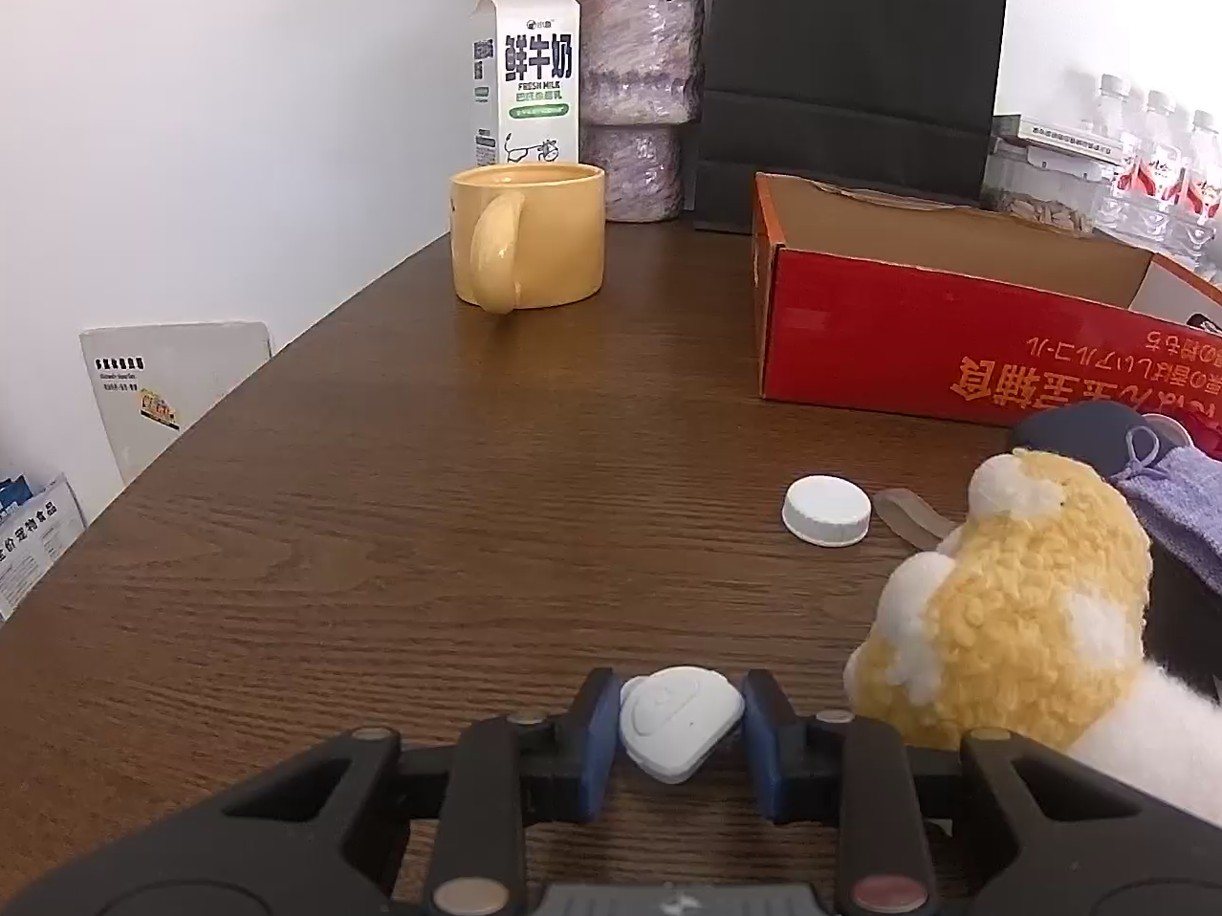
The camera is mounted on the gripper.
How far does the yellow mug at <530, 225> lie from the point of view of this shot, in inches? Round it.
15 in.
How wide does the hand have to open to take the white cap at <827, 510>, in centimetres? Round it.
3 cm.
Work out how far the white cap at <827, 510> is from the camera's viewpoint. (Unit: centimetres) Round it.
23 cm.
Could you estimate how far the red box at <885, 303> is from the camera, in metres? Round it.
0.28 m.
